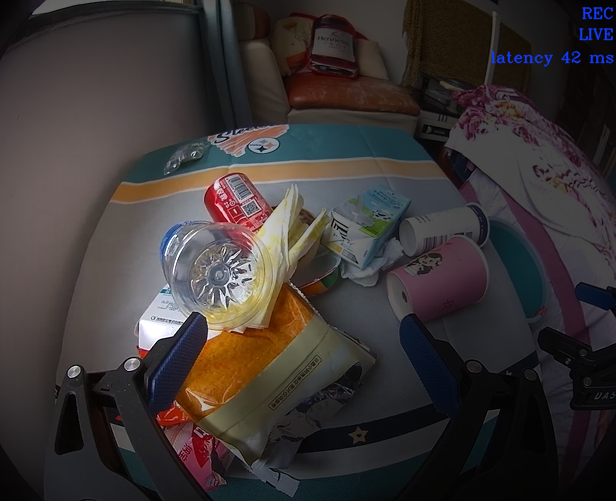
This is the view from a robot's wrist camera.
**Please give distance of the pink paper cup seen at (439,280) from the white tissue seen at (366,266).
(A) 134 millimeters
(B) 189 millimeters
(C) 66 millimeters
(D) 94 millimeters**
(C)

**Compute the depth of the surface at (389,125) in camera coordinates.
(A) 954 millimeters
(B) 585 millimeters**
(A)

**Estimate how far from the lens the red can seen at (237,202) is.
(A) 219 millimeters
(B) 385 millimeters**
(A)

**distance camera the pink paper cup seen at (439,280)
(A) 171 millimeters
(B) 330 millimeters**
(A)

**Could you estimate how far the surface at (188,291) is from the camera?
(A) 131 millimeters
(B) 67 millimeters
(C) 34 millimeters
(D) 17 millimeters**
(A)

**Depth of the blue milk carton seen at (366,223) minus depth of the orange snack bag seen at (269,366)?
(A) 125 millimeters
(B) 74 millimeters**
(B)

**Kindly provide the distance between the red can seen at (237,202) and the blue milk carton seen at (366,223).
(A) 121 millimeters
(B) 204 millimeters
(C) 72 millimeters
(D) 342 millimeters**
(A)

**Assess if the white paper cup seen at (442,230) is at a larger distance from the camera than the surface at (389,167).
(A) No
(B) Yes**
(A)

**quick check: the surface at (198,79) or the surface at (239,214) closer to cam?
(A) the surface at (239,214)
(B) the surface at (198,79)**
(A)

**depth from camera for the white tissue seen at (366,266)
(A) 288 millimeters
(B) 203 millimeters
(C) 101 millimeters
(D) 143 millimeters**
(B)

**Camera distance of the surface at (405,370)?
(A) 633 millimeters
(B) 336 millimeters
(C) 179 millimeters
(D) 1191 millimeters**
(C)

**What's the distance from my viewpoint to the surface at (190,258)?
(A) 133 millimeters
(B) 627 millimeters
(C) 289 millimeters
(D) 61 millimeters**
(A)

